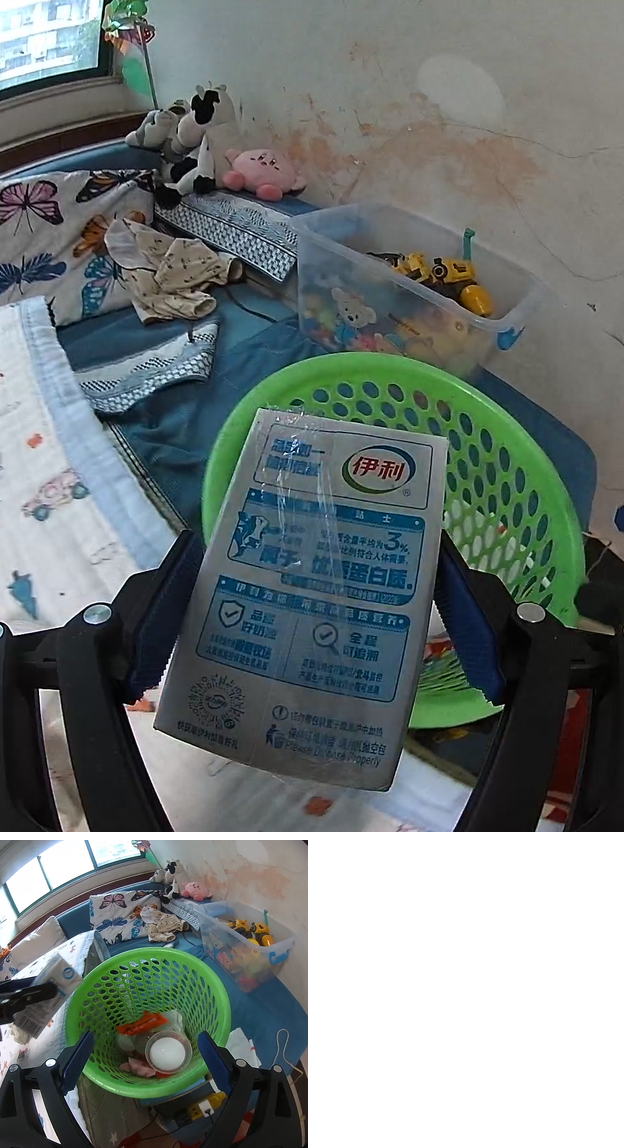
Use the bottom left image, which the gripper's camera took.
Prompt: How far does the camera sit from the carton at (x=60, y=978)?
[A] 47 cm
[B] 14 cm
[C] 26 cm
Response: [B] 14 cm

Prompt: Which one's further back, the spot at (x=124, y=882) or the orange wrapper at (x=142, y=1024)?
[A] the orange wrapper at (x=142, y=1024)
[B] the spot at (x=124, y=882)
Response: [B] the spot at (x=124, y=882)

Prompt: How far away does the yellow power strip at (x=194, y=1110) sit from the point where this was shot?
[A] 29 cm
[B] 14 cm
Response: [A] 29 cm

